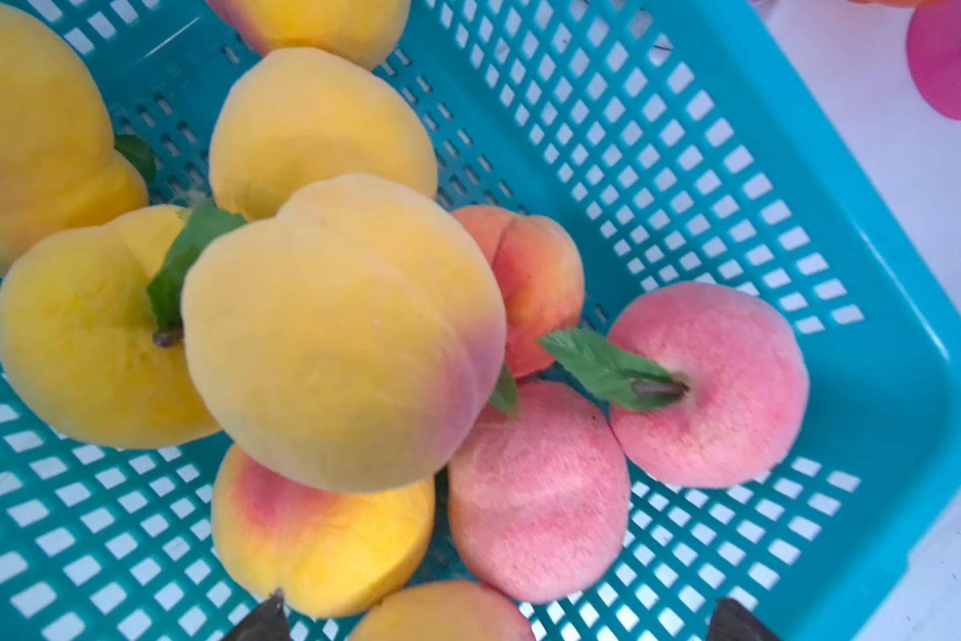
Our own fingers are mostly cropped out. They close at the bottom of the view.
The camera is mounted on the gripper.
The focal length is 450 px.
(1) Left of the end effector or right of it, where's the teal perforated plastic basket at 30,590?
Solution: Confirmed: left.
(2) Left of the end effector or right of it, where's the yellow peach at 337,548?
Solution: Confirmed: left.
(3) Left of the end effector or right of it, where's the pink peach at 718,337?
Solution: Confirmed: right.
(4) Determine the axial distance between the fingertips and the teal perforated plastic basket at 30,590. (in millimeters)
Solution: About 17 millimeters, forward only.
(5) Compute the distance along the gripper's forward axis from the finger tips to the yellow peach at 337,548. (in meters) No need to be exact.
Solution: 0.04 meters in the pointing direction.
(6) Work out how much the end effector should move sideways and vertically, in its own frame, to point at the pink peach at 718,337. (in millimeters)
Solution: In the gripper frame, pointing the fingers straight at the pink peach at 718,337 calls for a shift of 75 millimeters to the right and 30 millimeters up.
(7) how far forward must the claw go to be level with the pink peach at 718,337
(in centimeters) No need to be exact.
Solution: 7 centimeters or so.
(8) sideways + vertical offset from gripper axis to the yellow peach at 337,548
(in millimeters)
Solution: Go 44 millimeters to the left and 20 millimeters down.
